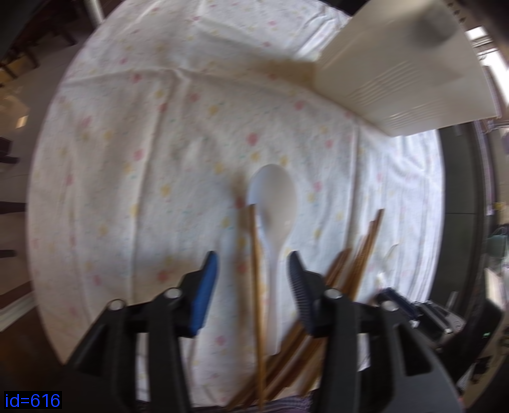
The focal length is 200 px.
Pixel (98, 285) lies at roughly 0.111 m from the camera.
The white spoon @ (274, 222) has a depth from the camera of 0.140 m.
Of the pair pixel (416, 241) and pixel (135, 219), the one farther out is pixel (416, 241).
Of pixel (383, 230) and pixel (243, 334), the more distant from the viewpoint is pixel (383, 230).
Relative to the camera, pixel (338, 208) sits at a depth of 0.163 m.
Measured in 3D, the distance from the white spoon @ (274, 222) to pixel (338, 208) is 0.066 m.
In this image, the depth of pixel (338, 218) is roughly 0.164 m.
